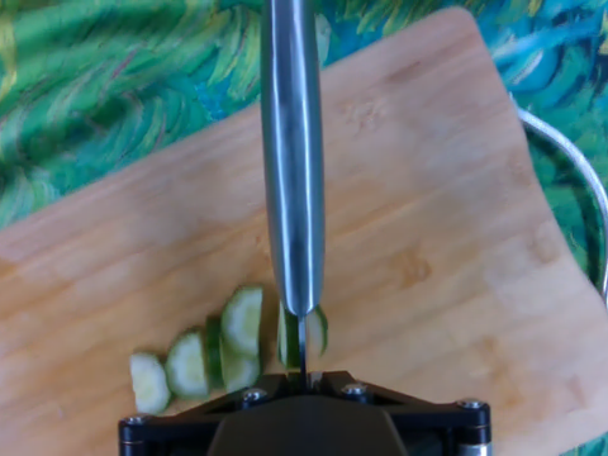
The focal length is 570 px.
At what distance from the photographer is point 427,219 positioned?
286mm

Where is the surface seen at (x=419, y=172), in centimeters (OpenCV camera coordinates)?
(5.7, -2.7, 28.4)

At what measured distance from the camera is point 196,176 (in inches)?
11.20

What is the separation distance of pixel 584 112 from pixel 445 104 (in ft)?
0.25

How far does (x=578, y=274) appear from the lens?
0.29 metres

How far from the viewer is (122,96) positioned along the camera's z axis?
0.29 m

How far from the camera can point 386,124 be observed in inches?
11.07

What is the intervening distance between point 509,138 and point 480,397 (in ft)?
0.44

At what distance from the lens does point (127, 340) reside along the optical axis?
0.963ft

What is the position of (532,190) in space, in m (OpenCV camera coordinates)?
(0.114, -0.019, 0.285)

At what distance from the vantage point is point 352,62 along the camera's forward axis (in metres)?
0.28

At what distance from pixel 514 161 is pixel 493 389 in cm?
11.8

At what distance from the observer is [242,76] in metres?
0.29

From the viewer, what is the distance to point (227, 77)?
11.52 inches

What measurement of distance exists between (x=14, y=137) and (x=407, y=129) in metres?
0.20

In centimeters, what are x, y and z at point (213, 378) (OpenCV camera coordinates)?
(-4.6, 7.6, 28.9)

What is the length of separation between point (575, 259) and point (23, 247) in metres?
0.28

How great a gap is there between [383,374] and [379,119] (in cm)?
13.0
